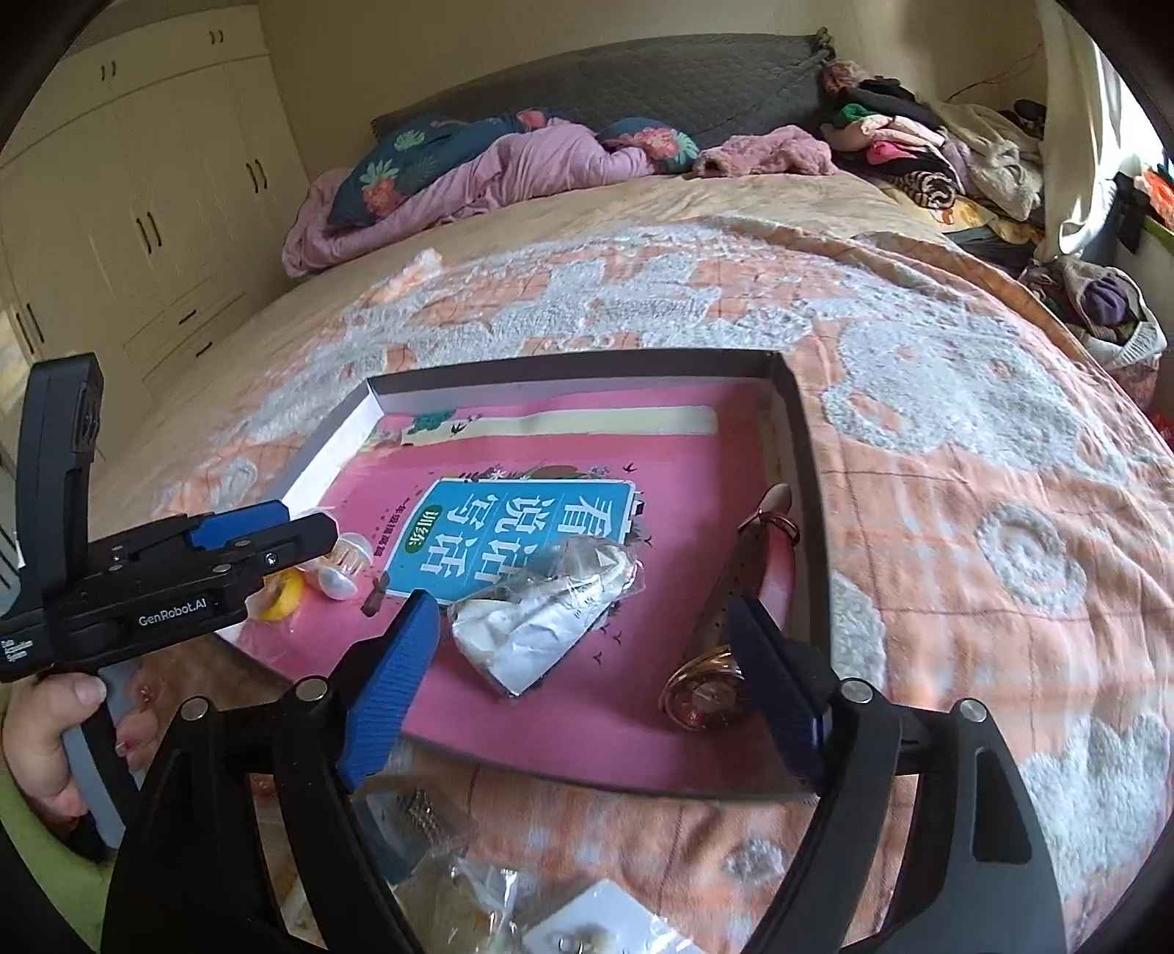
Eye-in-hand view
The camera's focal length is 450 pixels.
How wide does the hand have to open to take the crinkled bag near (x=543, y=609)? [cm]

About 3.5 centimeters, judging by the image.

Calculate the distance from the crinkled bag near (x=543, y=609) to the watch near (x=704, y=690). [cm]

Just about 6.3 centimeters.

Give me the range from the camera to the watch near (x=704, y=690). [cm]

About 13.1 centimeters from the camera.

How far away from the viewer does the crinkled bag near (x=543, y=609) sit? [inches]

Close to 6.2 inches.

